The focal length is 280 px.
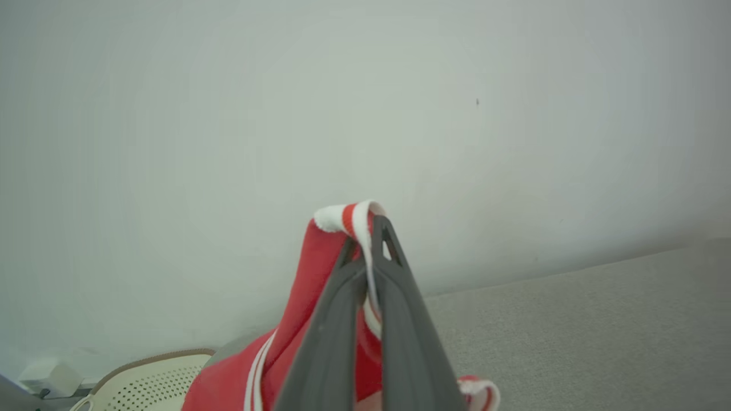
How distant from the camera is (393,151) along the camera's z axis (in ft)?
1.29

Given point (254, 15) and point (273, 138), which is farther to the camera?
point (273, 138)

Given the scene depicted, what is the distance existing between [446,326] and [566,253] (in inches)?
12.95

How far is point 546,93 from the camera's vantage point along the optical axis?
380 millimetres

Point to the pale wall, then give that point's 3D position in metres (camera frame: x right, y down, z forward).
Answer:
(366, 103), at (0.004, -0.122, 0.361)

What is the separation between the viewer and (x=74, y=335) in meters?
0.48

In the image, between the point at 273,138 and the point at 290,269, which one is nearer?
the point at 273,138

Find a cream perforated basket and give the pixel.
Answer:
(155, 377)

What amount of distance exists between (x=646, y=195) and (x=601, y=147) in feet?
0.54

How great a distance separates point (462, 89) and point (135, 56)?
39.6 centimetres

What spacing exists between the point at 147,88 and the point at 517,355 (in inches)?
20.87

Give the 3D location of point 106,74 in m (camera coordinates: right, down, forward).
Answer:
(-0.299, -0.144, 0.315)

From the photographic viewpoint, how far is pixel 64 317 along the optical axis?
0.46 metres

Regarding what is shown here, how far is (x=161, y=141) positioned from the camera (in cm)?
35.5

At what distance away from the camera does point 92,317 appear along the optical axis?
1.521 feet

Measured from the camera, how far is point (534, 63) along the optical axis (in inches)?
14.18

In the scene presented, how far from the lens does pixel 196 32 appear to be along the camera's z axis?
1.014 ft

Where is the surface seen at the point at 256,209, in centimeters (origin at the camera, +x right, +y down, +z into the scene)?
(-15.6, 1.8, 41.1)

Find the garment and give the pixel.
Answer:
(305, 274)

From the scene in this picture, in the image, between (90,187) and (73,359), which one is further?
(73,359)
